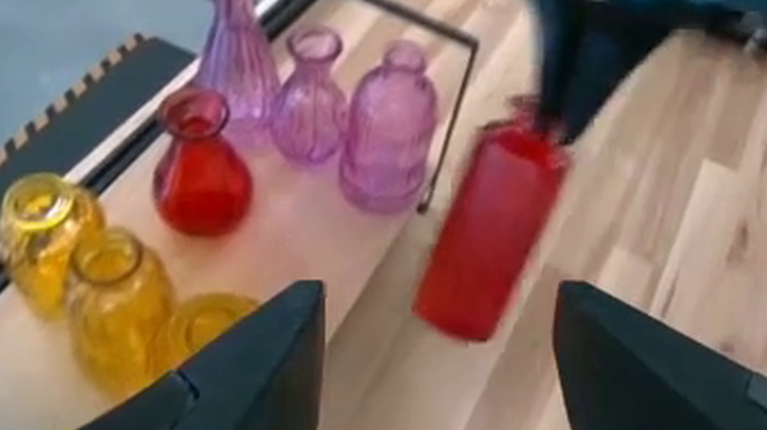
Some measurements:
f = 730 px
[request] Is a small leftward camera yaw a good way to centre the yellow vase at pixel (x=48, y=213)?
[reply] Yes
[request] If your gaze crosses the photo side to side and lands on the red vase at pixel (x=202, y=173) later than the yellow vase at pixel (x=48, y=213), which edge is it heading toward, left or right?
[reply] Right
